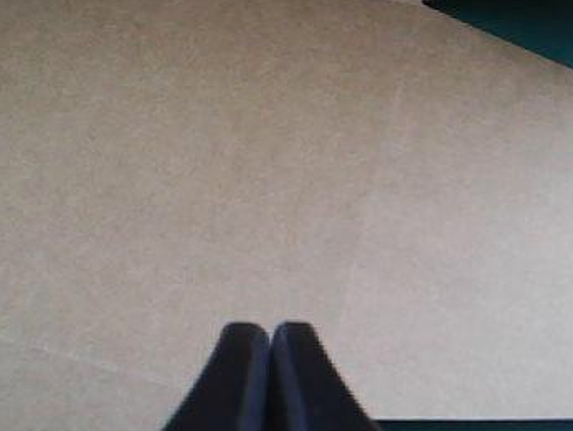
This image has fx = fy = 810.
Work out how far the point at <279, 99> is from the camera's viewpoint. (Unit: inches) That's 11.7 in.
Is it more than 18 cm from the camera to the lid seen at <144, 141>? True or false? true
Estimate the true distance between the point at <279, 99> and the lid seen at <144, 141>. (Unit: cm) My estimate is 5.2 cm.
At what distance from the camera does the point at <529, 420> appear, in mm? Depth: 239 mm.
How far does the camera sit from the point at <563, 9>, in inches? Roughly 12.8 in from the viewpoint.
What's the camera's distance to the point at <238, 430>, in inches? 3.5 in, roughly.
